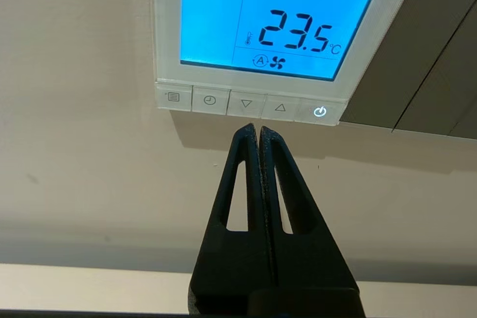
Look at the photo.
Prompt: After applying np.flipud to the image, which would appear lower, the up-arrow button at (280, 108) or the blue screen at (277, 14)?
Response: The blue screen

Prompt: Rotating the picture 90 degrees counterclockwise, which would sit farther left, the air conditioner control panel at (260, 39) or the menu button at (172, 97)?
Response: The air conditioner control panel

Prompt: Would the left-right distance between the menu button at (172, 97) and the air conditioner control panel at (260, 39) start shrinking if the menu button at (172, 97) rolled toward the right of the picture?
Response: Yes

Prompt: Loading items starting from the right side of the image, is the up-arrow button at (280, 108) loaded after or before the menu button at (172, 97)?
Response: Before

Prompt: If the frame were rotated by one half-turn, where would the down-arrow button at (246, 104) sit relative to the lit power button at (319, 112), right or left?
Response: Right

